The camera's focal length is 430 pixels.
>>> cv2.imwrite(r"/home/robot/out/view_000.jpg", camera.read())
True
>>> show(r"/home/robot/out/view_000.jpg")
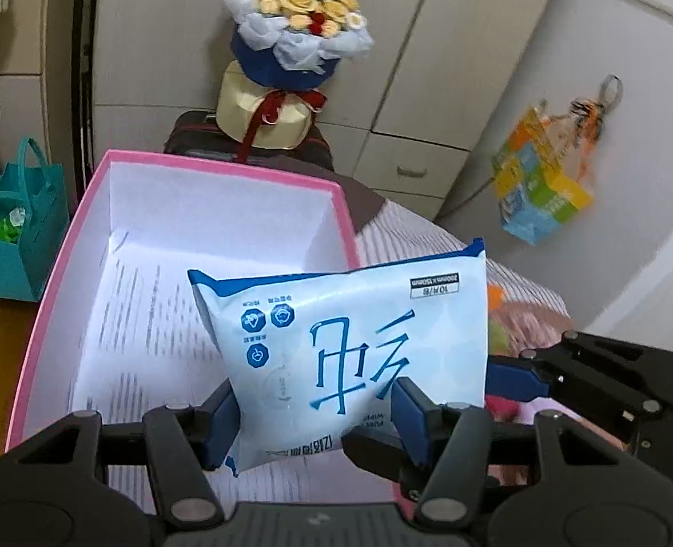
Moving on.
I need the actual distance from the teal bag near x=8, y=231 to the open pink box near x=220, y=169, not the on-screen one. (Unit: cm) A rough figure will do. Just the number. 75
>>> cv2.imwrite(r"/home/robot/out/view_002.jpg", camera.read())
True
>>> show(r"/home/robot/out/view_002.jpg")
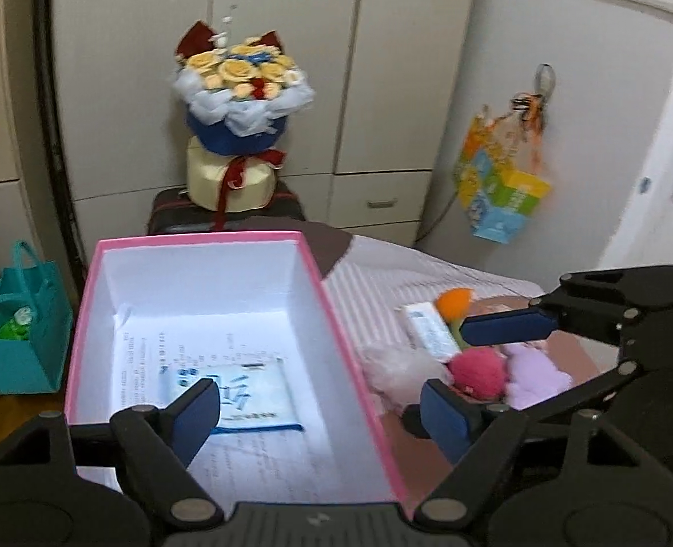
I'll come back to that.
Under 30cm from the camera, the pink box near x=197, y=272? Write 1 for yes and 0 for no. 0
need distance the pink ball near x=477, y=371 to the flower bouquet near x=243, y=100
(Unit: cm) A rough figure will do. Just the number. 57
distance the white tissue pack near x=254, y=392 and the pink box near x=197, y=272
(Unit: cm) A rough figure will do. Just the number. 14
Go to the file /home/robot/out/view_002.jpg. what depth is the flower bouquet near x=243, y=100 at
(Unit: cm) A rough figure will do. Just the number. 68
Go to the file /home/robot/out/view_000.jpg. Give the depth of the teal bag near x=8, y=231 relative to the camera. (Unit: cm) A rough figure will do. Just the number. 74
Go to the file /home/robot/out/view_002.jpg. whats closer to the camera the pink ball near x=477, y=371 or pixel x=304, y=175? pink ball near x=477, y=371
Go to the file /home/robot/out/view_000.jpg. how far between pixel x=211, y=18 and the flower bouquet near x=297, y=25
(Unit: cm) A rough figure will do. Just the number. 30
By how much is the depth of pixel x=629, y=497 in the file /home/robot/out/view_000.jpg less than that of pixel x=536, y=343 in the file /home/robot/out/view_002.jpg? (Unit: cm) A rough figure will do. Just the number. 42
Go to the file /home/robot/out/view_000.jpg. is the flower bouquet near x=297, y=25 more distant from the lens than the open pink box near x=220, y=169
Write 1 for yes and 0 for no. 1
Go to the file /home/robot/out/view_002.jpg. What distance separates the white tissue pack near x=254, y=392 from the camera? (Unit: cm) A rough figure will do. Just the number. 37
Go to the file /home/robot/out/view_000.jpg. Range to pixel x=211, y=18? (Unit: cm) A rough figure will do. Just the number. 76
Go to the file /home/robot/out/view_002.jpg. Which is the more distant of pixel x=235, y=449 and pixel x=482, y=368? pixel x=482, y=368
